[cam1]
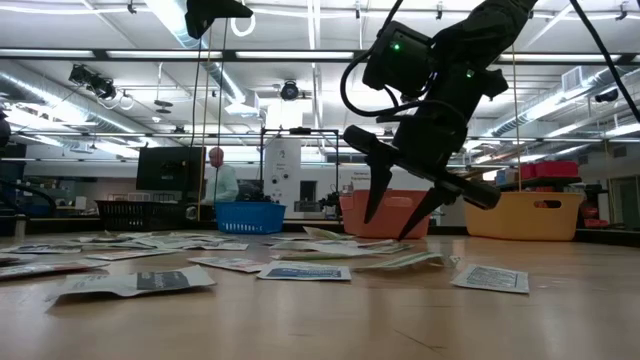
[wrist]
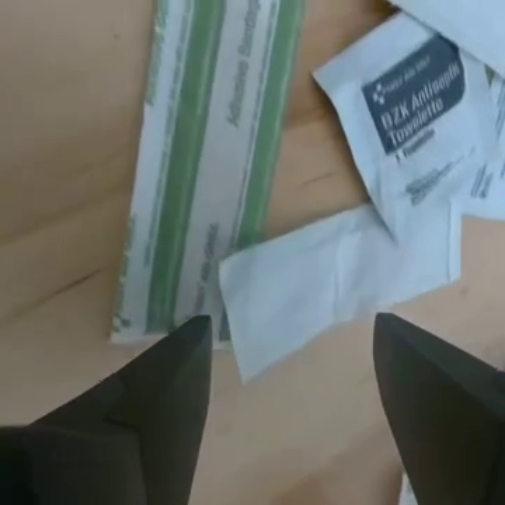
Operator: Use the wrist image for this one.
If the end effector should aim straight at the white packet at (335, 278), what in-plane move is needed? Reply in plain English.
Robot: 1.2 cm right and 0.6 cm up.
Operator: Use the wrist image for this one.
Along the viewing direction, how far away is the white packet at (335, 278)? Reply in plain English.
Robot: 12.4 cm.
